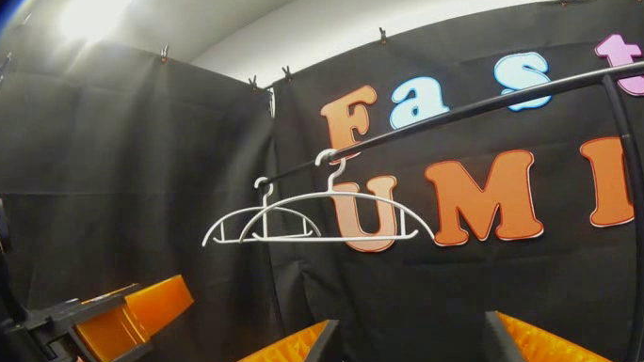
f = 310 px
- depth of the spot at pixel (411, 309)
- 0.951 m
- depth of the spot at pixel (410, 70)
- 1.042 m
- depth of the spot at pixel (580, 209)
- 0.609 m
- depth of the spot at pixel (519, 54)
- 0.770 m
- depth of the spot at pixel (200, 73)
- 1.186 m
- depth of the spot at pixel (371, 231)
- 1.105 m
